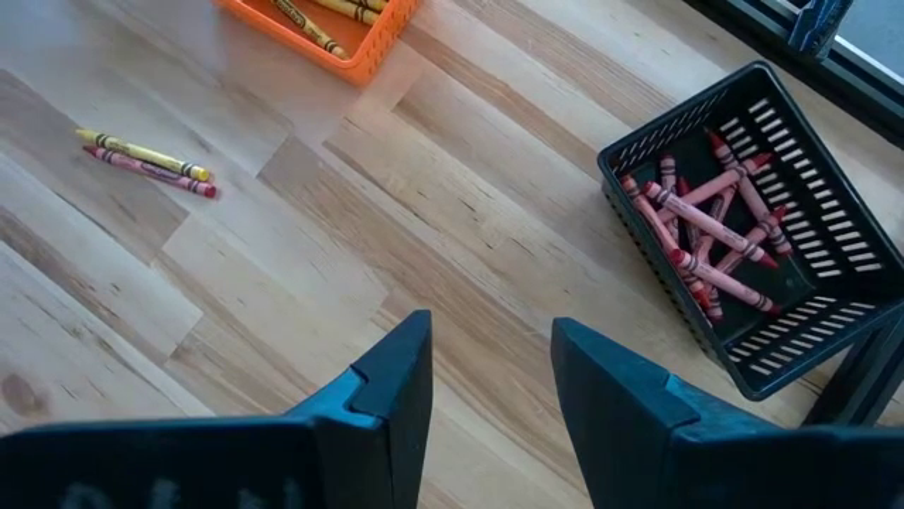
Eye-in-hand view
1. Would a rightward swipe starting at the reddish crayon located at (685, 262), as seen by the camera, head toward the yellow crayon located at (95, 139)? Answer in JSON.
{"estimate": "no"}
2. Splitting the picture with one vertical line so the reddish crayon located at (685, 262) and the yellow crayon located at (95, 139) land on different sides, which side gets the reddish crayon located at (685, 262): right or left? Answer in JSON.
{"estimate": "right"}
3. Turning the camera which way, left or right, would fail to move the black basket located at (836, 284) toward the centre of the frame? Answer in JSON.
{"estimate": "left"}
